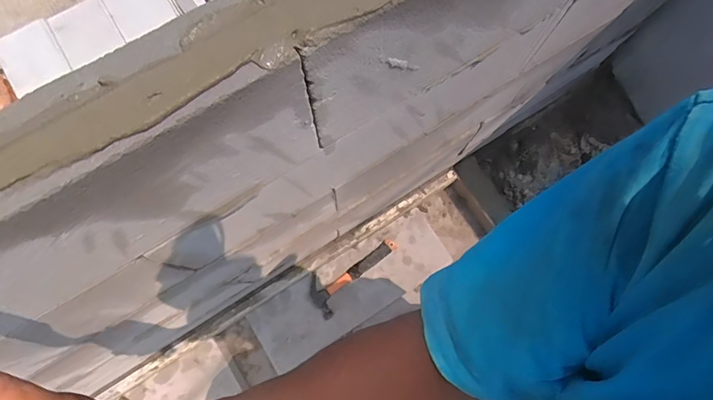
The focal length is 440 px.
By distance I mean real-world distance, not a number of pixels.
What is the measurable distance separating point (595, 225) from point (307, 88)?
0.24 meters

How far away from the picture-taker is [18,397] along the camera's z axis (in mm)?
191

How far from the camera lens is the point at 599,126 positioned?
5.033 ft

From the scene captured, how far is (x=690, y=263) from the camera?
185 mm

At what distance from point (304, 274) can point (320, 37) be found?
973 mm

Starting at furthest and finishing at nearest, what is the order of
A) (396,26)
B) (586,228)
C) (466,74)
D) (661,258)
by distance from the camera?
(466,74)
(396,26)
(586,228)
(661,258)

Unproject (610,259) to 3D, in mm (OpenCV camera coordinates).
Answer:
(124, 29, 215)

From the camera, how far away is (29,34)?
4.675 feet

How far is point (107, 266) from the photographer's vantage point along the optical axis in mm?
450

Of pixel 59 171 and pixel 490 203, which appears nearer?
pixel 59 171

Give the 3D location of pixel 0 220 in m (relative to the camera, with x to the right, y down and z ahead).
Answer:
(-0.221, 0.013, 0.274)

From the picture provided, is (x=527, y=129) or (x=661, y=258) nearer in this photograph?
(x=661, y=258)

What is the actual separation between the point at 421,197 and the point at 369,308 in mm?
357

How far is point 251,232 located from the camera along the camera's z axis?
2.118 feet

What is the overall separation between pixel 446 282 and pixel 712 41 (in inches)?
60.35

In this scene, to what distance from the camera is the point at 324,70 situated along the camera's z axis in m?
0.35

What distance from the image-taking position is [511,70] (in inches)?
27.07

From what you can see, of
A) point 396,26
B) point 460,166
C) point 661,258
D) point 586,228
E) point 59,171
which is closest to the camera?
point 661,258

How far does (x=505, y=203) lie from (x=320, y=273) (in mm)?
658

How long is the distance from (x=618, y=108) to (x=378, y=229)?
91.8cm

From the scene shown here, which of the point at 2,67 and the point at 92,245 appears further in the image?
the point at 2,67

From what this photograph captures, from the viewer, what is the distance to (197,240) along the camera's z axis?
543mm

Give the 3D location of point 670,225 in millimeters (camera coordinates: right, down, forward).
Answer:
(135, 11, 190)
